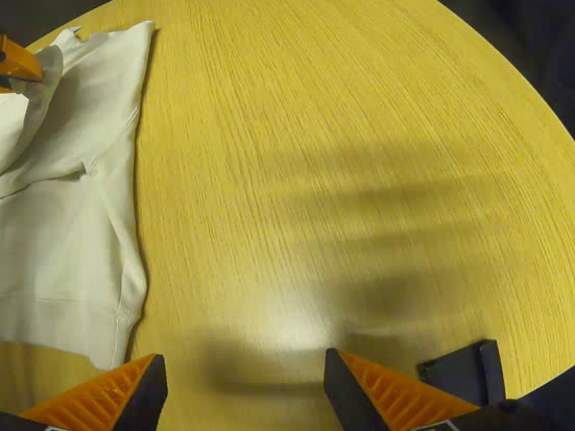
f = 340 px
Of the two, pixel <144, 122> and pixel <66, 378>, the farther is pixel <144, 122>.
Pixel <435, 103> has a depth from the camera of 26 centimeters.
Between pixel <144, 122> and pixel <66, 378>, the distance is 29 centimeters.
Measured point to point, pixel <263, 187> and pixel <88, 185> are 16 centimeters apart.
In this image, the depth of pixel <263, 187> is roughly 25 centimeters.
